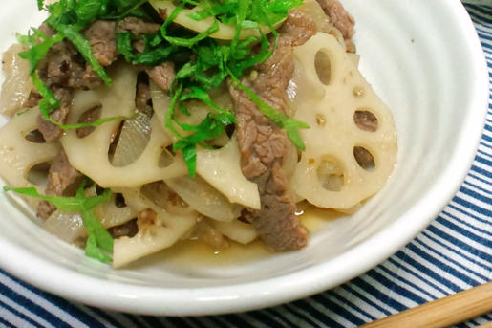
(1) How much jaw opening does the lotus root hole at column 331, row 173 require, in meters? Number only.
Solution: 0.008
(2) Estimate the camera's range to the braised lotus root slice at column 339, row 128. Measure in meters. Number only.
Solution: 0.282
(3) longest dimension the lotus root hole at column 331, row 173
Measure in meters. Number only.
Solution: 0.012
